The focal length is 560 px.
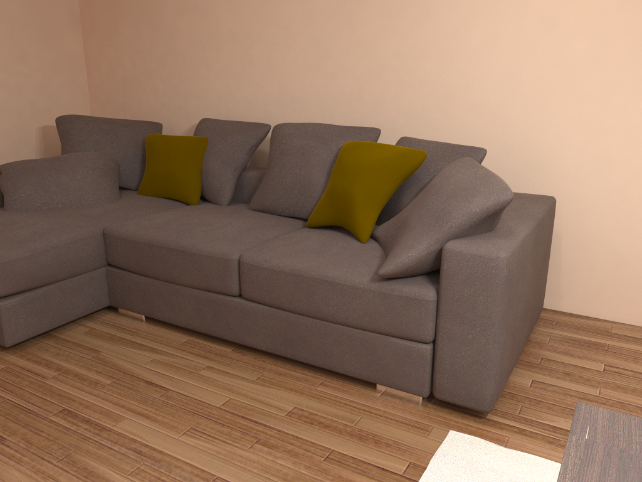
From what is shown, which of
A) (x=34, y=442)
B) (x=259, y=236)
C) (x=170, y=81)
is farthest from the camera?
(x=170, y=81)

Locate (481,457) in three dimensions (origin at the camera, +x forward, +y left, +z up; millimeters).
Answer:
(2100, -605, -818)

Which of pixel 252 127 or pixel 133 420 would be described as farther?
pixel 252 127

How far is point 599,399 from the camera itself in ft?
8.22

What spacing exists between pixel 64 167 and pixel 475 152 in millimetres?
2584

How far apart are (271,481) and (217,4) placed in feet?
11.4

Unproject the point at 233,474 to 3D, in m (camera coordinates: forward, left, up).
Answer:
(2.02, 0.32, -0.85)

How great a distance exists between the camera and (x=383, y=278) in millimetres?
2420

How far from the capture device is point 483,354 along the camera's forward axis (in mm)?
2226

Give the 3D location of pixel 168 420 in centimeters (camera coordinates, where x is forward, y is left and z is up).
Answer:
(234, 64, -75)

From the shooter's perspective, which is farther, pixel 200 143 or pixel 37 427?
pixel 200 143

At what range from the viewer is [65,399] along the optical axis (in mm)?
2490

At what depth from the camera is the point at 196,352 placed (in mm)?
2922

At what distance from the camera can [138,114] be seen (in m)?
4.88

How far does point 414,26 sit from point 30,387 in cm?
295

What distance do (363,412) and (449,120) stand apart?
1.97 metres

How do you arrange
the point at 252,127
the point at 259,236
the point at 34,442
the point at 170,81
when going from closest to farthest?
the point at 34,442 → the point at 259,236 → the point at 252,127 → the point at 170,81

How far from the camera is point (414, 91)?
3.59m

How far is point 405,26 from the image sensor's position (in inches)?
138

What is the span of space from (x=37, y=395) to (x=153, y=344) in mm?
630

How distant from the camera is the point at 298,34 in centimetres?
391

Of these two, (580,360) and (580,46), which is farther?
(580,46)

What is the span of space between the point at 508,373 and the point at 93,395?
6.14ft
